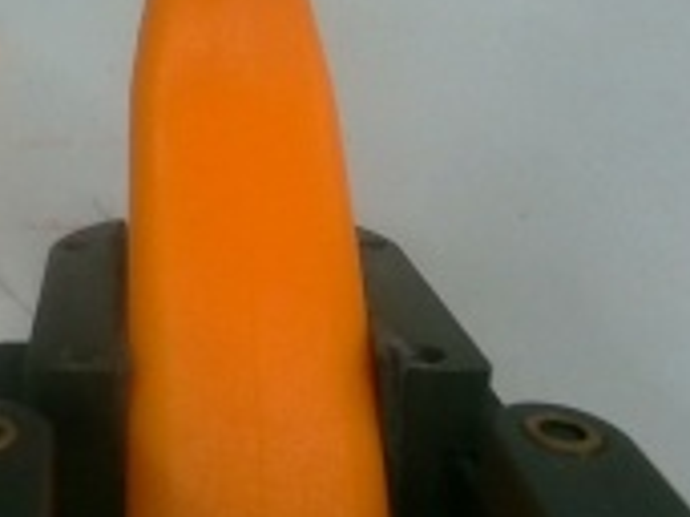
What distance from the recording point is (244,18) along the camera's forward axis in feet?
0.337

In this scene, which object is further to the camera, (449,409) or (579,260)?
(579,260)

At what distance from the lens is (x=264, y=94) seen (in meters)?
0.096

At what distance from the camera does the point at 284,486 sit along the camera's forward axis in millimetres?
75

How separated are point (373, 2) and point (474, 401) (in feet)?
0.494

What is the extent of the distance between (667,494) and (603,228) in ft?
0.392

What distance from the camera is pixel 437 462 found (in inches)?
3.19

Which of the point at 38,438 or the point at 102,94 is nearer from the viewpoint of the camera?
the point at 38,438

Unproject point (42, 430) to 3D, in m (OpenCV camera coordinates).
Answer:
(-0.024, 0.014, 0.068)

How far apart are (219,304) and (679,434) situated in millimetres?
109

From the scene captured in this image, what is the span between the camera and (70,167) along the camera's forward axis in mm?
187

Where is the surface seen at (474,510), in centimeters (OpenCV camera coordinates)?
(1.0, 2.1, 8.0)

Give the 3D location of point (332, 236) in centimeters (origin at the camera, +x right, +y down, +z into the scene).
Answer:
(-0.2, -0.2, 9.0)

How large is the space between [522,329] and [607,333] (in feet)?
0.048

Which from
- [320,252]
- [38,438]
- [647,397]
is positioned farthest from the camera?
[647,397]

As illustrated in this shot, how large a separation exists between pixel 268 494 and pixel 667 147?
14.5cm

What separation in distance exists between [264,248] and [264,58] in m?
0.025

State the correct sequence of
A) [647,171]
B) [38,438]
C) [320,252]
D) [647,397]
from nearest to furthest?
[38,438] < [320,252] < [647,397] < [647,171]

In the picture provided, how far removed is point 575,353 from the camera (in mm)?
171

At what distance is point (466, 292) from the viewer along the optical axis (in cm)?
17.6

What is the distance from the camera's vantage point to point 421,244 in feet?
0.596

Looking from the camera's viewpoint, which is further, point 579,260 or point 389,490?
point 579,260

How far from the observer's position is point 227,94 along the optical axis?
0.095m
